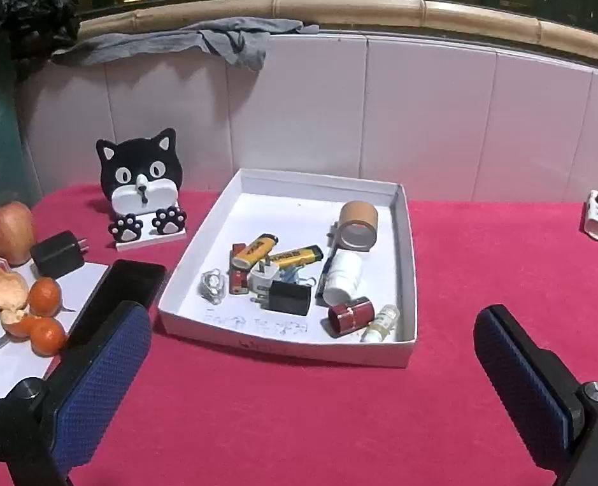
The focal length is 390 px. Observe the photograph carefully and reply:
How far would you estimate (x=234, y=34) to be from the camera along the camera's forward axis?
1.543 feet

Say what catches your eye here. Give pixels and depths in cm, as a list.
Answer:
- white tray (403, 231): 50.4 cm
- red tablecloth (317, 422): 31.1 cm

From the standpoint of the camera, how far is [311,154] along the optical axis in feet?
1.886

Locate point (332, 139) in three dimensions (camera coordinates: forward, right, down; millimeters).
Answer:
(559, 49, -152)

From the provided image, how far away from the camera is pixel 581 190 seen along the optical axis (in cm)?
57.9

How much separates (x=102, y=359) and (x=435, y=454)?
0.967 ft

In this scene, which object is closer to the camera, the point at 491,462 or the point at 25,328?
the point at 491,462

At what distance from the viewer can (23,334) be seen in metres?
0.339

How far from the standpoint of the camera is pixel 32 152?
58.0 cm

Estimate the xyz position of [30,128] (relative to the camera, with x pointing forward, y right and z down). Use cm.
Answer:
(55.3, -48.0, -18.8)

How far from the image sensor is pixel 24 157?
1.895ft

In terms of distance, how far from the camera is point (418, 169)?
1.899 ft

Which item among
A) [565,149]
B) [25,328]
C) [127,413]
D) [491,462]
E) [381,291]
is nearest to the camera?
[491,462]

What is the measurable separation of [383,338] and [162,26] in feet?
1.657

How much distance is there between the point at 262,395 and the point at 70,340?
21.3 cm

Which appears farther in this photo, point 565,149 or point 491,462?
point 565,149

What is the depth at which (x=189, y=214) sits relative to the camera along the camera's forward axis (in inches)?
22.16

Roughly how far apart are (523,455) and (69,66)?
75.6 cm
